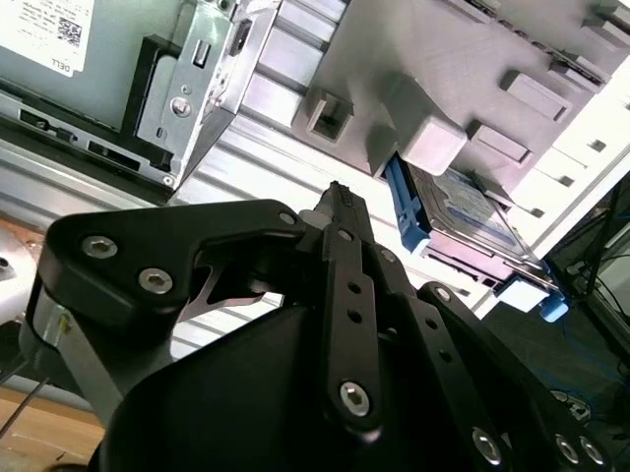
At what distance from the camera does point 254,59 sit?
1.041 feet

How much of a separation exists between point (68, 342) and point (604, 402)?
2340 mm

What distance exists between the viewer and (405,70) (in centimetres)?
32.1

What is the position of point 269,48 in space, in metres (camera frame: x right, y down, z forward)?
(-0.037, -0.154, 0.321)

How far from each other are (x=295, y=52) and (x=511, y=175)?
22.6cm

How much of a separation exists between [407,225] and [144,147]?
15.4 cm

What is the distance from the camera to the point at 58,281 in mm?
72

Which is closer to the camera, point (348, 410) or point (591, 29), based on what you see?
point (348, 410)

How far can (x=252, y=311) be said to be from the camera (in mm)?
477

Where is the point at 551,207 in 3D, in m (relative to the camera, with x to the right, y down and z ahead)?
(0.240, -0.026, 0.389)

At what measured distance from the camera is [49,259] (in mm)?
71

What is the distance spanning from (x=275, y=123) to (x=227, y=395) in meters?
0.320

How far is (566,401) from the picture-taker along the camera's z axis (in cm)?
174.3

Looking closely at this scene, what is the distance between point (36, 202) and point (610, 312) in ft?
4.506

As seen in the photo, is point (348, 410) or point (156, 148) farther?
point (156, 148)

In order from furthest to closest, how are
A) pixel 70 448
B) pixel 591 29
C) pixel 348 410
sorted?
pixel 70 448
pixel 591 29
pixel 348 410

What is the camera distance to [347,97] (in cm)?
33.6

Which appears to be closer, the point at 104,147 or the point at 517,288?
the point at 104,147

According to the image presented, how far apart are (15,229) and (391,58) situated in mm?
420

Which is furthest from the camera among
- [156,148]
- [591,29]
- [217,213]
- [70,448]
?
[70,448]

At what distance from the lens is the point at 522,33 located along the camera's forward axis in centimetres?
29.6

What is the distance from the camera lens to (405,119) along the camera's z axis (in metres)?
0.246

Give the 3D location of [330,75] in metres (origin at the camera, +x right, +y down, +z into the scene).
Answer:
(0.014, -0.133, 0.326)
